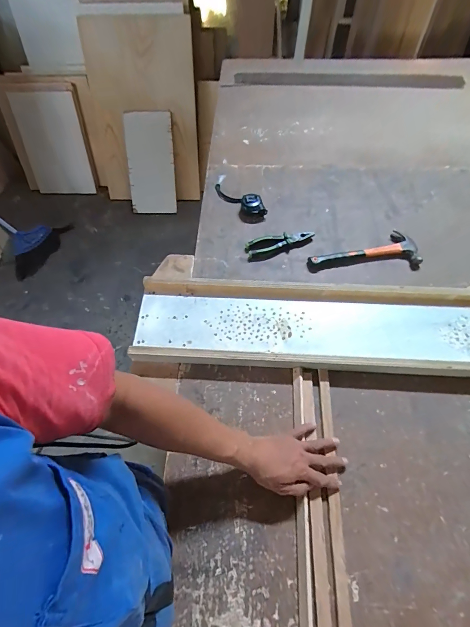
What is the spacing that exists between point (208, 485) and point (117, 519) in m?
0.25

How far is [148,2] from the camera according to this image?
1.41 metres

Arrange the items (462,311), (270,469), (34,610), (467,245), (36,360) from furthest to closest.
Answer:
(467,245) > (462,311) > (270,469) > (36,360) > (34,610)

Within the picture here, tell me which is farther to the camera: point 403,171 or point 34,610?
point 403,171

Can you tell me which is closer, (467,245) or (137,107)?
(467,245)

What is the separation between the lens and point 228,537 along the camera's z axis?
20.11 inches

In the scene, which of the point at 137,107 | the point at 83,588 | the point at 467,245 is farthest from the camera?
the point at 137,107

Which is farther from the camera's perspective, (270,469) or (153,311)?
(153,311)

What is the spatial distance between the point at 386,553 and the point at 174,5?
211.5 centimetres

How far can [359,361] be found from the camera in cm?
60.5

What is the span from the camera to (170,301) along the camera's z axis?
698mm

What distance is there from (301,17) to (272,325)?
151.2 cm

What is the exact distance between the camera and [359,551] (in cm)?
50.2

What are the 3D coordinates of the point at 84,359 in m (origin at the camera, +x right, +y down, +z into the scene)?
(-0.153, 0.047, 0.313)

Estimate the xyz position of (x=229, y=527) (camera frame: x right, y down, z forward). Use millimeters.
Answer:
(-9, 359, 517)

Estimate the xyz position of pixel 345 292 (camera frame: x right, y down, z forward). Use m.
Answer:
(0.242, -0.047, 0.678)

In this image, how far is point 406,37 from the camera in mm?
1288

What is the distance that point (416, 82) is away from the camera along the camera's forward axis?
1089 millimetres

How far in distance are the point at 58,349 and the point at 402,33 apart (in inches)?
69.64

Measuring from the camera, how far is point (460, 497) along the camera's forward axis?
0.53 meters

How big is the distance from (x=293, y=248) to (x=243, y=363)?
32.3cm

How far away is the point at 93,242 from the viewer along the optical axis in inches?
71.41

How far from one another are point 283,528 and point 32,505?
1.494ft
